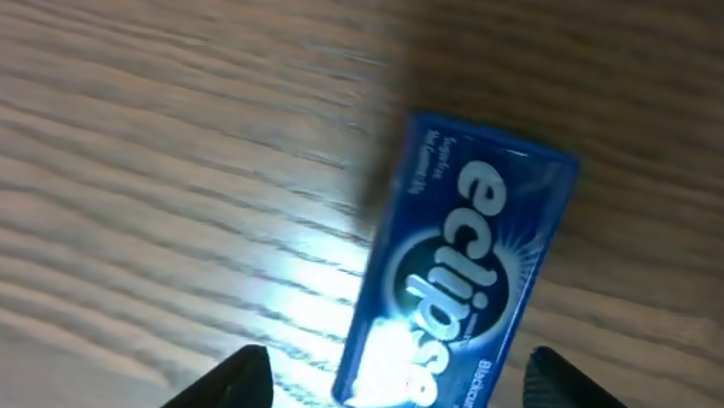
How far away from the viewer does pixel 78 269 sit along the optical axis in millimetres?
155

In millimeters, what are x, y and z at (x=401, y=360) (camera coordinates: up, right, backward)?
(-39, 10, -112)

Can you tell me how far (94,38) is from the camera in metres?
0.135

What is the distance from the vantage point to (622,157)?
11.2 cm

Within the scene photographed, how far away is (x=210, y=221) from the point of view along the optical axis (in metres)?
0.141

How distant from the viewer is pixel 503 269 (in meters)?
0.102

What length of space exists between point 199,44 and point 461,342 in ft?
0.342

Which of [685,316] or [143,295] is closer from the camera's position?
[685,316]

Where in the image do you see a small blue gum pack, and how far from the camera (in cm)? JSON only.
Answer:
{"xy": [461, 278], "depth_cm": 10.4}

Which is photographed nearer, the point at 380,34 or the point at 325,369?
the point at 380,34

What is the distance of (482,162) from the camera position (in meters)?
0.097

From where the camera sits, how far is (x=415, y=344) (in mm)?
111

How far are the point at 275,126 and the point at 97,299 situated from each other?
8.7 centimetres

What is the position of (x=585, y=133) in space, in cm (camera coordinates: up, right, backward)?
(1.8, 5.7, -11.3)

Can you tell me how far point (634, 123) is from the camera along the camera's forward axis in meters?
0.110

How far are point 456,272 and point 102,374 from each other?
134 millimetres

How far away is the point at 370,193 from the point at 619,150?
0.216 ft

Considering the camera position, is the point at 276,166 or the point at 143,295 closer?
the point at 276,166
